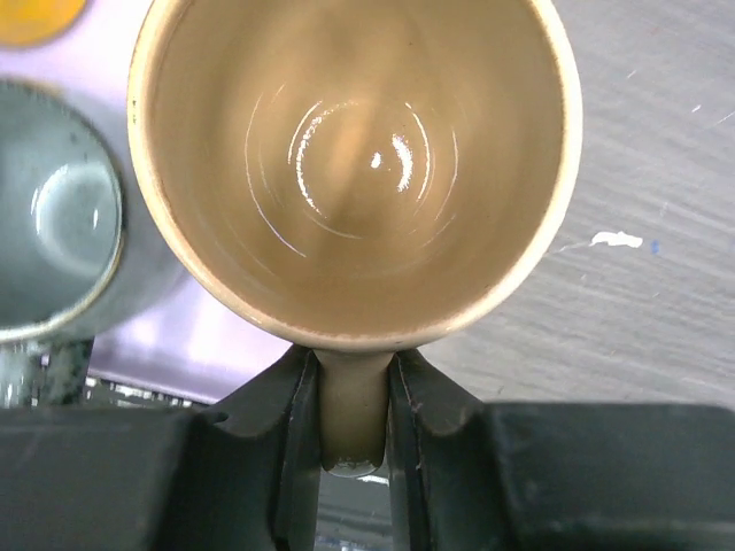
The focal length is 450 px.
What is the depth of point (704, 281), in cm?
27.7
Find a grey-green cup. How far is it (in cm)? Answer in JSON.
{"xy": [85, 257], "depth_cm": 20.2}
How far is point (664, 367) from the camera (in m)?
0.278
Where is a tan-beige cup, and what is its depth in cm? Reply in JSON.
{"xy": [356, 167], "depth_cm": 13.9}
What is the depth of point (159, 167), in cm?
8.7
